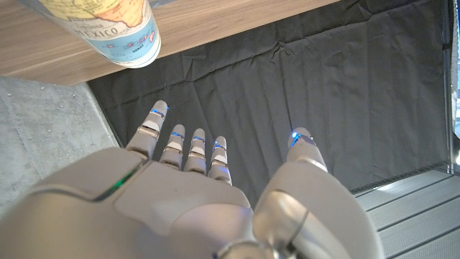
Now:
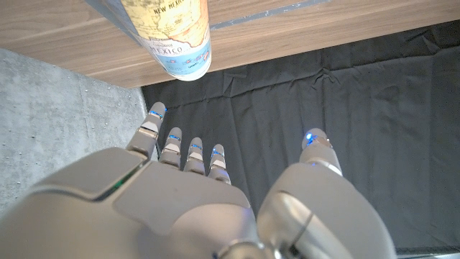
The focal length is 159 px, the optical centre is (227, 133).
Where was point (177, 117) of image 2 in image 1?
[137, 110]
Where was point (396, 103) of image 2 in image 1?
[342, 68]
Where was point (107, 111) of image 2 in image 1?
[46, 115]
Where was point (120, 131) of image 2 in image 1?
[70, 136]
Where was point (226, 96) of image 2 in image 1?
[189, 81]
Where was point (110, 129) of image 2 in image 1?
[55, 136]
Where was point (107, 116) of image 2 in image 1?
[48, 122]
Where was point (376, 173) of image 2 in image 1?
[332, 132]
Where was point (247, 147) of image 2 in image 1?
[218, 129]
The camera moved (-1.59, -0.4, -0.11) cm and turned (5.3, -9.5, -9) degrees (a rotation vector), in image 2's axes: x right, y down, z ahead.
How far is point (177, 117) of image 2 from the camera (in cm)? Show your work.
Match in image 1: (137, 110)
Lens distortion: small
Without the rotation = (137, 110) rotated by (-5.3, 9.5, 9) degrees = (173, 115)
Shift in x = 173 − 177 = -4 px, too small to triangulate
Depth by eye ≈ 71.1 cm
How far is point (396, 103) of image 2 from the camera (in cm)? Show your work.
Match in image 1: (342, 68)
Lens distortion: small, but non-square pixels can throw off triangulation
Depth by eye ≈ 65.2 cm
